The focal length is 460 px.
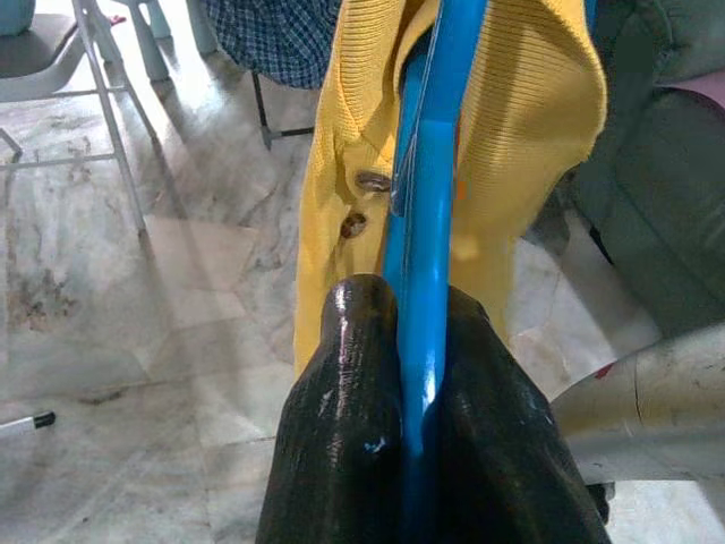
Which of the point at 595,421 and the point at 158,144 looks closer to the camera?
the point at 595,421

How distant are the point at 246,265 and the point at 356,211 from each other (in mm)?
990

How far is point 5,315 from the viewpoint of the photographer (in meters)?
0.98

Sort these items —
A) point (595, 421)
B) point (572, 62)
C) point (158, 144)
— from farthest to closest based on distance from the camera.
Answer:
point (158, 144)
point (595, 421)
point (572, 62)

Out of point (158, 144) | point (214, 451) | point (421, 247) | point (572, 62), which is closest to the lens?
point (421, 247)

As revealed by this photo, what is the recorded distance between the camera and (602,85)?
97 millimetres

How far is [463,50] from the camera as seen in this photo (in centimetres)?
7.6

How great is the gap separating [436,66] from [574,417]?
1.346 ft

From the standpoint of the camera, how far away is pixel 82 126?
56.32 inches

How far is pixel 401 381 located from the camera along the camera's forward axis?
0.07 metres

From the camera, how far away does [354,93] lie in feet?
0.40

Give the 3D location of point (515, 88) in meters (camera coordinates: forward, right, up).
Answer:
(0.101, 0.033, 0.040)

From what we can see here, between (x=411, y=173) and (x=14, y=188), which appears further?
(x=14, y=188)

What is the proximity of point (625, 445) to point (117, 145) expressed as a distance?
1.16m

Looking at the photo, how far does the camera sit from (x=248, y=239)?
114.7 centimetres

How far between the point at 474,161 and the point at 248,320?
93.3 centimetres

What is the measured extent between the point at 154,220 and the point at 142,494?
0.67 meters

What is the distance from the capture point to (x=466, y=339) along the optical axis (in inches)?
2.74

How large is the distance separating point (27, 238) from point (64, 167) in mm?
281

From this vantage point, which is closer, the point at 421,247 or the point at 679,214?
the point at 421,247

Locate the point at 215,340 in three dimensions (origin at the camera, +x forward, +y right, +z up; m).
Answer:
(0.961, -0.314, -0.149)

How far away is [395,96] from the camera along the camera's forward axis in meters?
0.13

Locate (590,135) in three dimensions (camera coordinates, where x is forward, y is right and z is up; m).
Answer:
(0.109, 0.053, 0.032)
